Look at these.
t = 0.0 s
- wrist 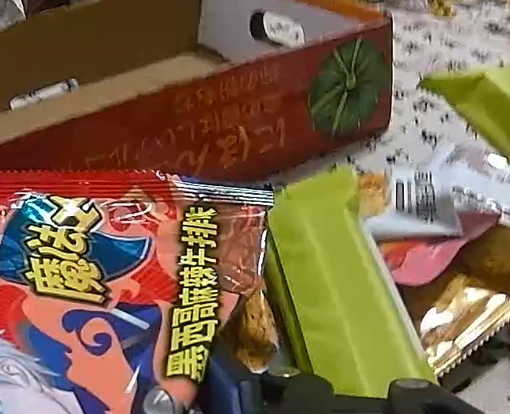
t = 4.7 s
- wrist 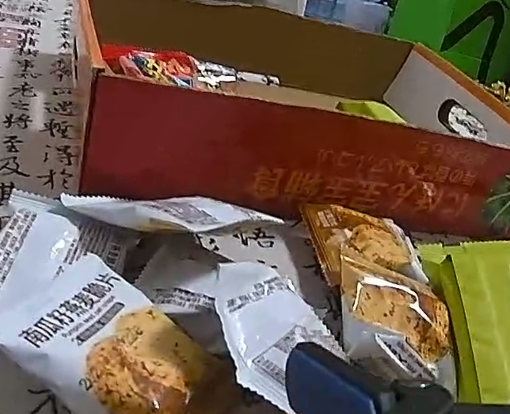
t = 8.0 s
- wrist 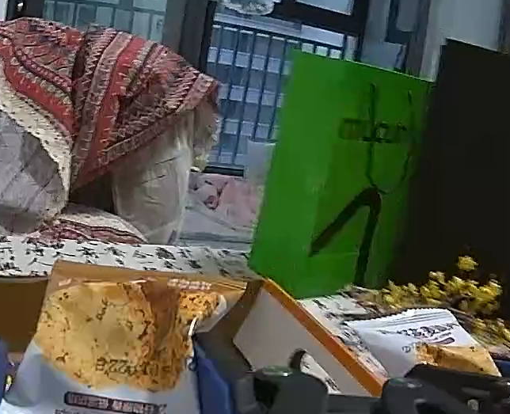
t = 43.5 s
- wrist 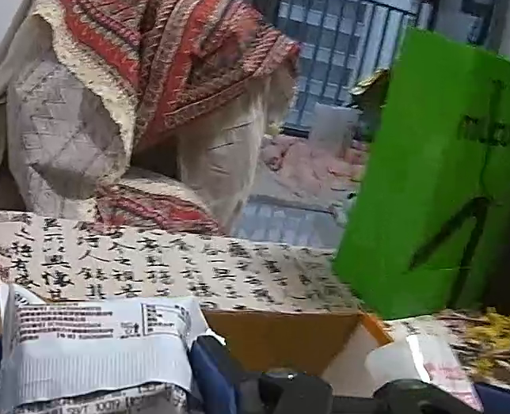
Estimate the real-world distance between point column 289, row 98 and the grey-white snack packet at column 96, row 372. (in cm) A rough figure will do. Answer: Around 117 cm.
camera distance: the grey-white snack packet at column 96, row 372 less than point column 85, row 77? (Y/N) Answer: Y.
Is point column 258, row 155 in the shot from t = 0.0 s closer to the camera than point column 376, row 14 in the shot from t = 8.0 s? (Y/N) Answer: Y.
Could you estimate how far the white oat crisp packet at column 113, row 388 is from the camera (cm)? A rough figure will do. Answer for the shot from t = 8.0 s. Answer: Around 13 cm.
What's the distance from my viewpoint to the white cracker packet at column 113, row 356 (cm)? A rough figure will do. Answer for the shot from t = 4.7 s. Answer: Around 18 cm.
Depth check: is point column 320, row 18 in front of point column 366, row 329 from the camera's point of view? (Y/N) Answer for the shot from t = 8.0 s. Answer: N.
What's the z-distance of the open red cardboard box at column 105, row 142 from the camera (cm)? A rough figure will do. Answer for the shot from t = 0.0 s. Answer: Around 26 cm.
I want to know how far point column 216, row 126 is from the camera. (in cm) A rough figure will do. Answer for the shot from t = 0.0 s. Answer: Around 29 cm.
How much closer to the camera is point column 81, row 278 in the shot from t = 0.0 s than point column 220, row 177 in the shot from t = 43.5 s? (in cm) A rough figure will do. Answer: 110 cm.
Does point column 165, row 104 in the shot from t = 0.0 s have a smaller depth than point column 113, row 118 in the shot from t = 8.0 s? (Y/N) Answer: Y.
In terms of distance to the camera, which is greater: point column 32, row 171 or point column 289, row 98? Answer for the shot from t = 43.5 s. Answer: Point column 289, row 98.
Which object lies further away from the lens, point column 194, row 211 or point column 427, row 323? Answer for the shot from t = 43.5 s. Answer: Point column 194, row 211.
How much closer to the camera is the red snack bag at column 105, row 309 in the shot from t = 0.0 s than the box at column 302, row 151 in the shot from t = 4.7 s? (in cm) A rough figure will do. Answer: 16 cm.
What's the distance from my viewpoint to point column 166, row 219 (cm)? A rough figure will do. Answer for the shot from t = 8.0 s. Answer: Around 138 cm.
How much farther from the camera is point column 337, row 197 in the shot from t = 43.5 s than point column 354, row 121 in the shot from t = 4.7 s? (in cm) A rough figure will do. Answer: 293 cm.
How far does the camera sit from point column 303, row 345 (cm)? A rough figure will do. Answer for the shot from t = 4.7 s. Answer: Around 14 cm.
